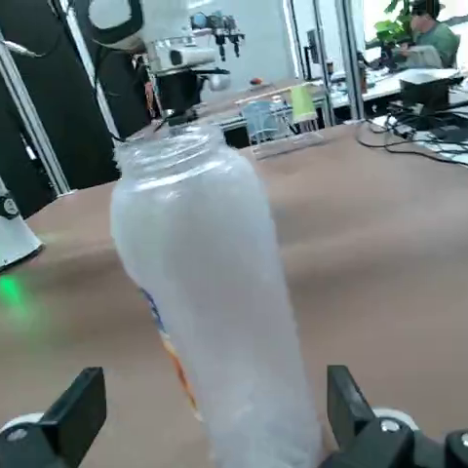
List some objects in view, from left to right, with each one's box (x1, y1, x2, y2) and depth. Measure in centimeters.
frosted plastic bottle: [111, 127, 322, 468]; 17.4 cm
black box: [400, 71, 450, 110]; 98.0 cm

